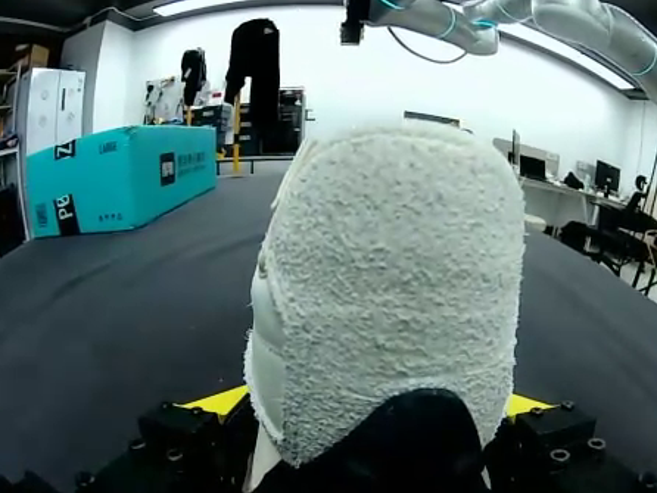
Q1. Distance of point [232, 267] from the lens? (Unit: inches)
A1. 11.3

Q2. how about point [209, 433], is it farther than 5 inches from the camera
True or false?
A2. false

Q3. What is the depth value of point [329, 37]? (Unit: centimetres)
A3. 275.1

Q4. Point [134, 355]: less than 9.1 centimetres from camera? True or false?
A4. false

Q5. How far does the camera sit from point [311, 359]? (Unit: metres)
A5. 0.056

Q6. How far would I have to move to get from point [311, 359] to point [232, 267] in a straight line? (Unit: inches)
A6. 9.7

